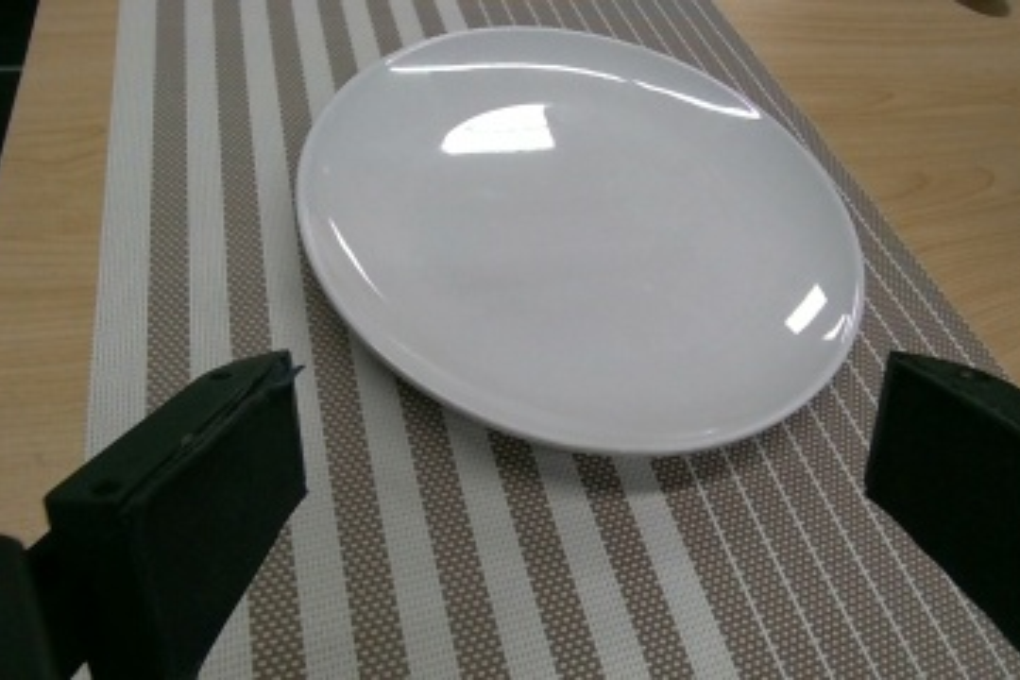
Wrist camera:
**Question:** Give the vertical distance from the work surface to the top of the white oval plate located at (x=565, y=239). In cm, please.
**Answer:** 1.9 centimetres

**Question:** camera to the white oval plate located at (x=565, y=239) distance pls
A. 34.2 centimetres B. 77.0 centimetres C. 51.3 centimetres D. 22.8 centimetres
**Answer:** D

